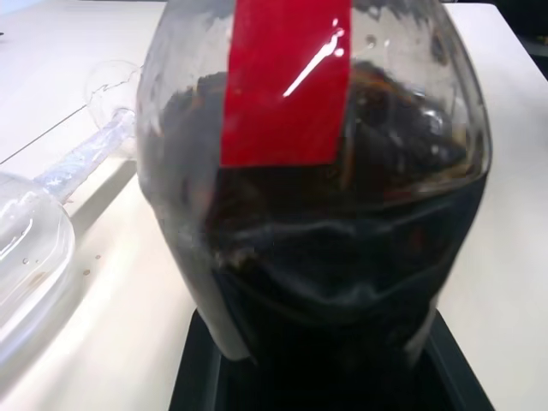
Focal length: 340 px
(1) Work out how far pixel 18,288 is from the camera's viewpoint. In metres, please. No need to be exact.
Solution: Depth: 0.14 metres.
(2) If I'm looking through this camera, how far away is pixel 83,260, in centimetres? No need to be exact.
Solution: About 17 centimetres from the camera.
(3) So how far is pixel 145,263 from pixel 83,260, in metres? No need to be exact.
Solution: It comes to 0.03 metres.
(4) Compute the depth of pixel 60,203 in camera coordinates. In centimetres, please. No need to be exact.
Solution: Roughly 15 centimetres.
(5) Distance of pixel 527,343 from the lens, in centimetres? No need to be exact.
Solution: Depth: 13 centimetres.
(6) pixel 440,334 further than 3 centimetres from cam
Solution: yes
